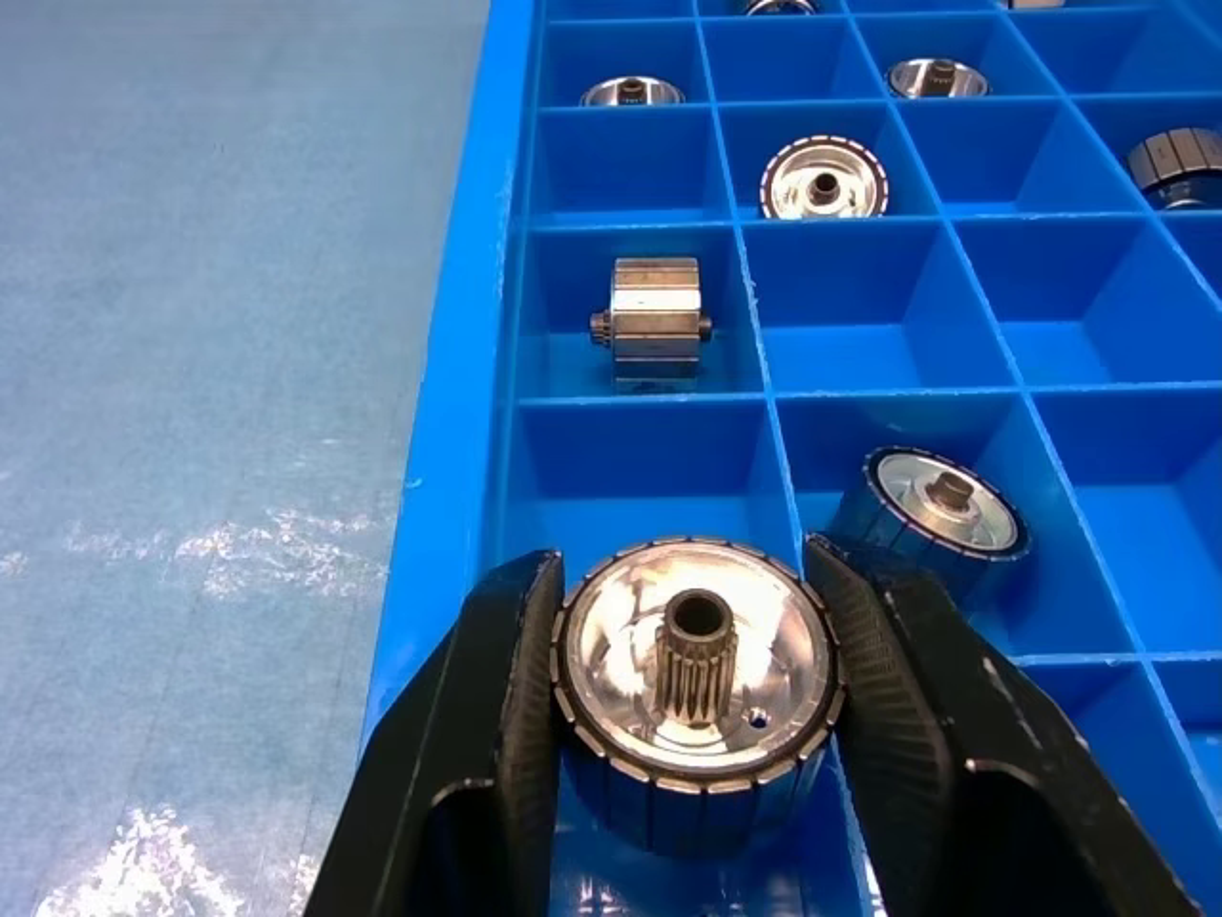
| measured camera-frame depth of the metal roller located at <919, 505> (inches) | 6 |
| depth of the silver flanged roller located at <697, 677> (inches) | 3 |
